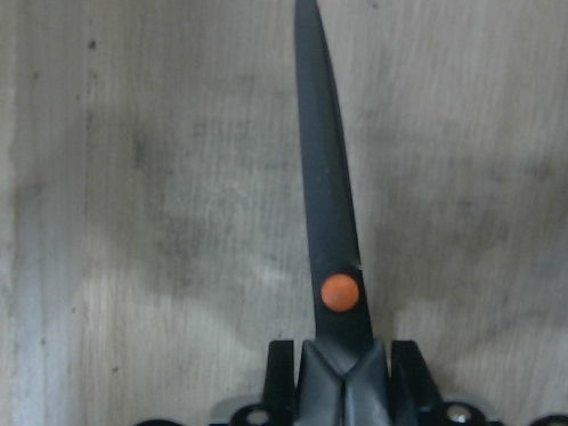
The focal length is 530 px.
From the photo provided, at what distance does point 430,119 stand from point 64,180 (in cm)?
10.2

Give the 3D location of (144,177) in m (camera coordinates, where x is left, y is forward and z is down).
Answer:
(0.041, 0.155, -0.010)

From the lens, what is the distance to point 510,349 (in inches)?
6.20

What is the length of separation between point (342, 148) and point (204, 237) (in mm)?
51

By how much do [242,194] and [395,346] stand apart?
0.203 feet

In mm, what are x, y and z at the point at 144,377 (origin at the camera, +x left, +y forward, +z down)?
(44, 167, 52)

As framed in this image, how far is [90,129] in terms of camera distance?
0.153 metres

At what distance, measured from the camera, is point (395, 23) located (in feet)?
0.465

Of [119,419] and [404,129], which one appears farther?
[119,419]

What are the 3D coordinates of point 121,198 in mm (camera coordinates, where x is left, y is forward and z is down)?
(48, 157, -4)

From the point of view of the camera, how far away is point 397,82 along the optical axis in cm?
14.4

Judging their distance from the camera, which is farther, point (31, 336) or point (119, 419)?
point (119, 419)

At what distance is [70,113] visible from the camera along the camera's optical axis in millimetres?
143

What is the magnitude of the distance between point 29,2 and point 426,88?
10.0 centimetres

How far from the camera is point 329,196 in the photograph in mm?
134

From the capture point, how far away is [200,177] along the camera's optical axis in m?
0.154

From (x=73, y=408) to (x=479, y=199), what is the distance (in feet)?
0.449

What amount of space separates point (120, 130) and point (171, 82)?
2.0 centimetres

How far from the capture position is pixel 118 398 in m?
0.168

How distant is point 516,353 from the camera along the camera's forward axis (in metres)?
0.158
